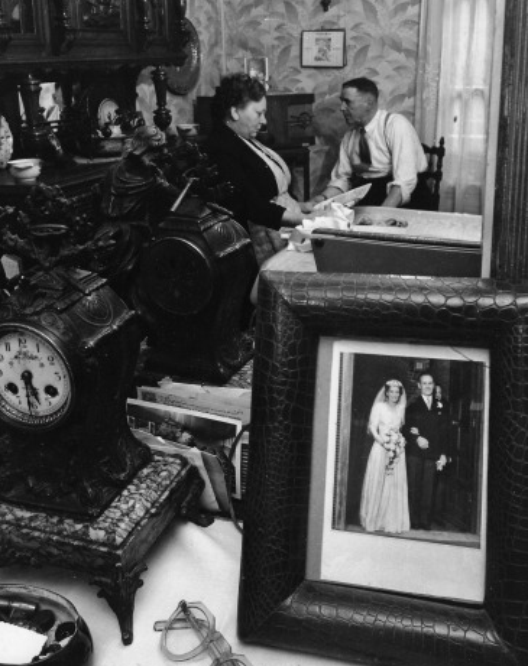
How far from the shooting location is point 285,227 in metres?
1.83

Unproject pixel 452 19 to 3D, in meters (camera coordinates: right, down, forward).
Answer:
(0.37, -0.61, 1.54)

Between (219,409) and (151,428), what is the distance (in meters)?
0.11

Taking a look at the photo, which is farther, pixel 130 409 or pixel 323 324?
pixel 130 409

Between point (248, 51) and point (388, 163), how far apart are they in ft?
4.55

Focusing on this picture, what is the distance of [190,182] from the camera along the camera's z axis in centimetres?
119

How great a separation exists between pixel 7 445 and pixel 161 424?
0.70ft

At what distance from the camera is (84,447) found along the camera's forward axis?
0.89 metres

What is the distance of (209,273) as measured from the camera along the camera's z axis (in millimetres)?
1166

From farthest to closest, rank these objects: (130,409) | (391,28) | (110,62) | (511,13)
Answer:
(110,62)
(391,28)
(130,409)
(511,13)

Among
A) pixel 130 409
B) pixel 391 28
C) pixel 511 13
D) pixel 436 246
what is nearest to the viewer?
pixel 511 13

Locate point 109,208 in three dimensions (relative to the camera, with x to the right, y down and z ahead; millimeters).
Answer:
(-224, -180, 1148)

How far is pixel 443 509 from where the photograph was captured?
2.40 feet

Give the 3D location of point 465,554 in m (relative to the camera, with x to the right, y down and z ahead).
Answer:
(0.18, 0.20, 0.73)

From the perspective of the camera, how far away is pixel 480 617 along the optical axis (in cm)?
71

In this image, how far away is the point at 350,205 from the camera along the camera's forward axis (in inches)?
51.3

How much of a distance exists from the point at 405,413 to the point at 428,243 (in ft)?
0.75

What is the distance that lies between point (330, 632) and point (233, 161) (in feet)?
4.85

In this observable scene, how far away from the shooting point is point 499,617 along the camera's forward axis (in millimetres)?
701

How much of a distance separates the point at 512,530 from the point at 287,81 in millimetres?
2322

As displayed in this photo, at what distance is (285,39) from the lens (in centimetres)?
265

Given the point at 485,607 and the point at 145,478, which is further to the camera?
the point at 145,478

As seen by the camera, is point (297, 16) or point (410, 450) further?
point (297, 16)
